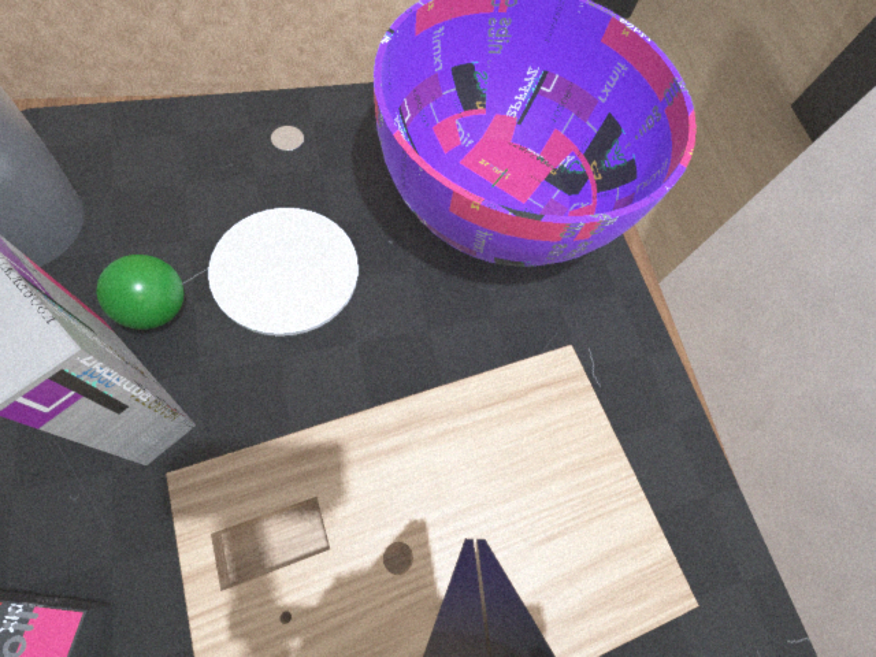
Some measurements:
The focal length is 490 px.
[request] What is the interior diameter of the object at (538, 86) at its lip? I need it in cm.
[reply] 16.7
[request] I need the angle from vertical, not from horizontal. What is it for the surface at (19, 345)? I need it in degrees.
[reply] 90
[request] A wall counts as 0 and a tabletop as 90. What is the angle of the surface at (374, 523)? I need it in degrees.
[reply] 90
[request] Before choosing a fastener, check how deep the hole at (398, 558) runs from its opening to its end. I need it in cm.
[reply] 1.1
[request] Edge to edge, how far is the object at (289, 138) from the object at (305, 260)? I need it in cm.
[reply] 5.0
